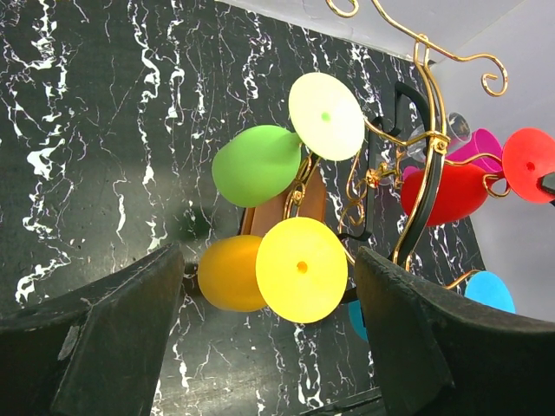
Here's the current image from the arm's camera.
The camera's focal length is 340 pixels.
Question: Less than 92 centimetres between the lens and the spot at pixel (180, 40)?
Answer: yes

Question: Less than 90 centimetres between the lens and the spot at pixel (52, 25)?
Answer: yes

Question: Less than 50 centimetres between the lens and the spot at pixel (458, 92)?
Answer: no

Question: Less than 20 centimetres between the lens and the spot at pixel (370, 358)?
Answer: no

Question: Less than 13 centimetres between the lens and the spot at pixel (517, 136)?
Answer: no

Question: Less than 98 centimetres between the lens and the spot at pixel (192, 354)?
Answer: yes

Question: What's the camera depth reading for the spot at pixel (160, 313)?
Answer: about 12.0 centimetres

